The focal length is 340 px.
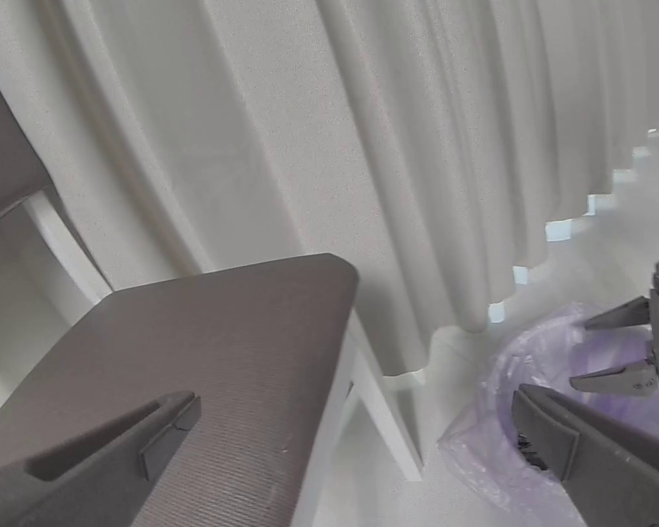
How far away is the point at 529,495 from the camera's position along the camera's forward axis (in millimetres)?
257

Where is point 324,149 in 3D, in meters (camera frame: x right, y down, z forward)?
(-0.008, -0.154, 0.447)

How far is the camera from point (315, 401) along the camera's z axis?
0.198m

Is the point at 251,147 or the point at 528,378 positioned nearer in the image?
the point at 528,378

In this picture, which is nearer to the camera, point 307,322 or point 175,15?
point 307,322

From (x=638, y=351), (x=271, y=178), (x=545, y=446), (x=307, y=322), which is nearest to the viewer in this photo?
(x=545, y=446)

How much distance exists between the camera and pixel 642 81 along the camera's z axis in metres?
0.790

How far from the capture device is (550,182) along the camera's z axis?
764 millimetres

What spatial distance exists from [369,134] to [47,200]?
0.473 meters

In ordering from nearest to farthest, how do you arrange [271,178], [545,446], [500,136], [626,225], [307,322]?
[545,446]
[307,322]
[271,178]
[500,136]
[626,225]

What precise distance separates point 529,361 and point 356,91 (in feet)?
1.446

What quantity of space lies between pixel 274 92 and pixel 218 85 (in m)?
0.075

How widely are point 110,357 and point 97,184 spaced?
217 mm

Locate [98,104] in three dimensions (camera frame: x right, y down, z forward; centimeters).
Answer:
(-29.6, -19.3, 35.7)

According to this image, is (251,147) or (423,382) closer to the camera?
(251,147)

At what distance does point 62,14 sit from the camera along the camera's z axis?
1.012 ft

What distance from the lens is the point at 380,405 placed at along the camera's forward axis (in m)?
0.384

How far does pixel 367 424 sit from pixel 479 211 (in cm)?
46.4

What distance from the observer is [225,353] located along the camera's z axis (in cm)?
25.2

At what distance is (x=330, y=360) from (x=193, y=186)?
0.270m

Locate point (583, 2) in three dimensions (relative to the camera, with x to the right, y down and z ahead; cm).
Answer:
(61.9, -62.3, 55.5)

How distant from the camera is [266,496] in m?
0.152

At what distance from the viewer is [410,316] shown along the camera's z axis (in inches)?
23.04
